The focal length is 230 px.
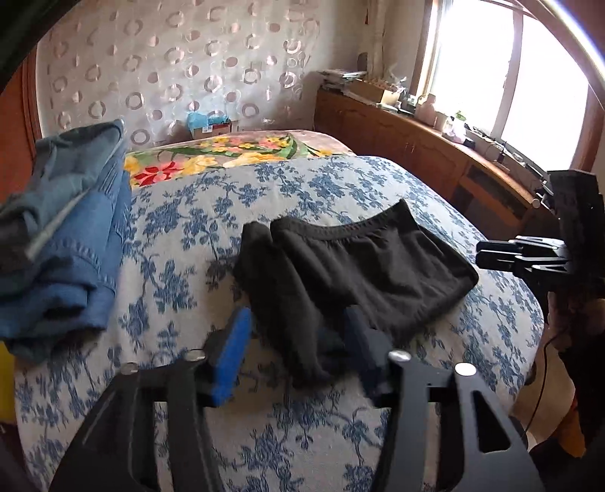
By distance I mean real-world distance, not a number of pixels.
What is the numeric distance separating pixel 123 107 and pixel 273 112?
1250mm

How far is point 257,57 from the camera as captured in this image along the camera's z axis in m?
1.315

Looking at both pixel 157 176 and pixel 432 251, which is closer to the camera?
pixel 432 251

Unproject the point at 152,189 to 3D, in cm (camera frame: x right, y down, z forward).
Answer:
(-21.0, -9.5, 28.4)

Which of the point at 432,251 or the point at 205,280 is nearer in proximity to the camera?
the point at 205,280

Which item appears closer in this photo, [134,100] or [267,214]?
[267,214]

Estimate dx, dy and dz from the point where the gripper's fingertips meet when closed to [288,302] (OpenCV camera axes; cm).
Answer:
(-0.6, -0.1, 3.5)

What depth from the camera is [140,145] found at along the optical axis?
1.375m

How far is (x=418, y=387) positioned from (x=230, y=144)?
120.6 centimetres

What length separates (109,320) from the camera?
14.6 cm

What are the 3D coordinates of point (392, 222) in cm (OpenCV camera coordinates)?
(10.9, -3.7, 25.0)

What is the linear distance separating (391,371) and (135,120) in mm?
1995

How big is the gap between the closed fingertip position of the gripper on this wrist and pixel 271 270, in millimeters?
60

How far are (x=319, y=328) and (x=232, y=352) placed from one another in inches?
3.57

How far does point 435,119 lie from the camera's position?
1.190 m

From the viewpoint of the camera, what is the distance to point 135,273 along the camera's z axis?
185mm

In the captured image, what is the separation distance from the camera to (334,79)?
5.103 feet

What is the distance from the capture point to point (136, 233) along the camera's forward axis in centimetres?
22.2

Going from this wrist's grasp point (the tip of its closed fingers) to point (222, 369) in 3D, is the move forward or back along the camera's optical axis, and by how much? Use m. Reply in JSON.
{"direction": "back", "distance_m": 0.062}

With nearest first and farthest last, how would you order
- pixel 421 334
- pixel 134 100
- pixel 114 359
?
pixel 114 359, pixel 421 334, pixel 134 100

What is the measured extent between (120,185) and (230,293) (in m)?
0.184

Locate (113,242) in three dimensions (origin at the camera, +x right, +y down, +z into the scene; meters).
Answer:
(-0.176, -0.012, 0.174)

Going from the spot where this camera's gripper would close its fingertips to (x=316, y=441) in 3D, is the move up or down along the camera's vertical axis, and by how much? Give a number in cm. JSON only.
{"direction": "down", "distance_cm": 8.5}

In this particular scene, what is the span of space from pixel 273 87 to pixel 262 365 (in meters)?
2.015

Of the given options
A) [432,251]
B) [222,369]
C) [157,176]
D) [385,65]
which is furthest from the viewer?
[385,65]

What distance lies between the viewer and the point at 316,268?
181 millimetres

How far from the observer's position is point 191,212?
25.6 centimetres
